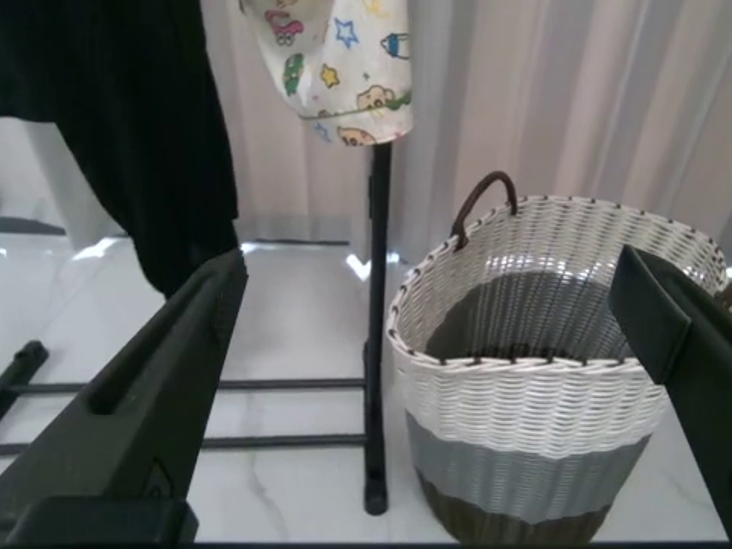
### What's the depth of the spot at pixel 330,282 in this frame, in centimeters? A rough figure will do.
133cm

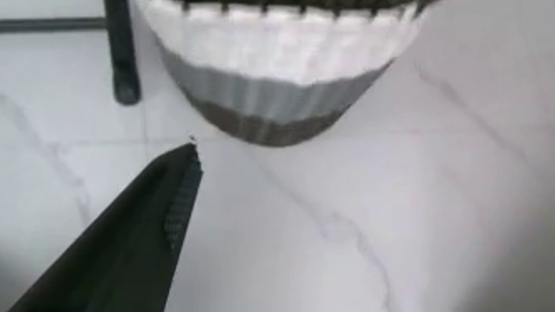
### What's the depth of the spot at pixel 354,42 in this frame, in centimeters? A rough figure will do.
54cm

